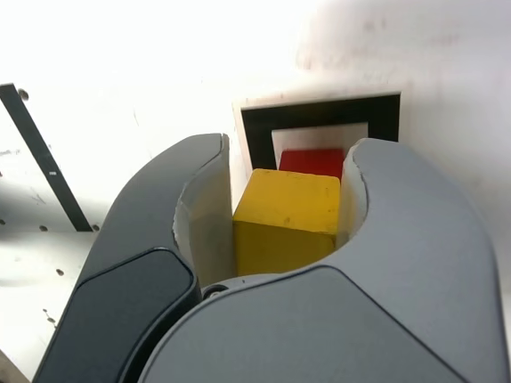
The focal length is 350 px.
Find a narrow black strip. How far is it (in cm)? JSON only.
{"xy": [14, 106], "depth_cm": 27.3}
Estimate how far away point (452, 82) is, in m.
0.193
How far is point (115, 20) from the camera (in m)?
0.218
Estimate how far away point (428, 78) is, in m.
0.195
